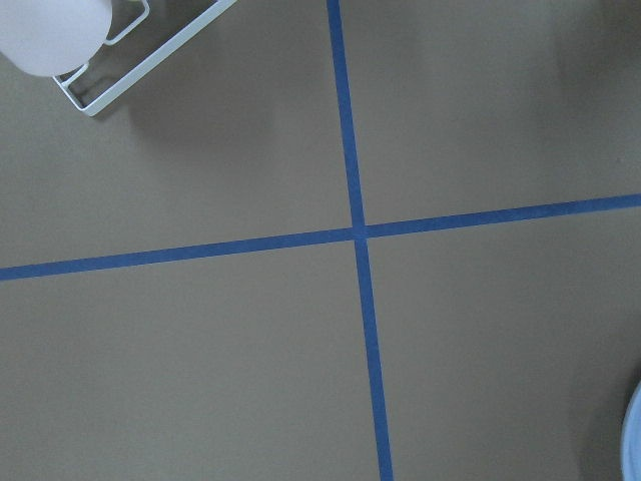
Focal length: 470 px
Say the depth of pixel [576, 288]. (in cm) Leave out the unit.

35.6

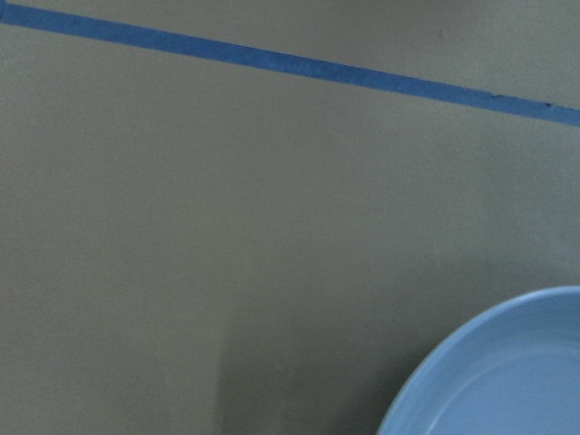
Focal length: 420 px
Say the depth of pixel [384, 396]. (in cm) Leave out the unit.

17.6

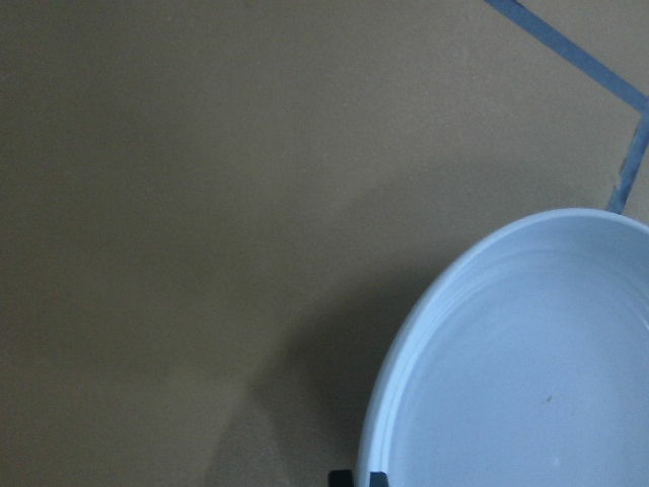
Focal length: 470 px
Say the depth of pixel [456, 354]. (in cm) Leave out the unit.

19.2

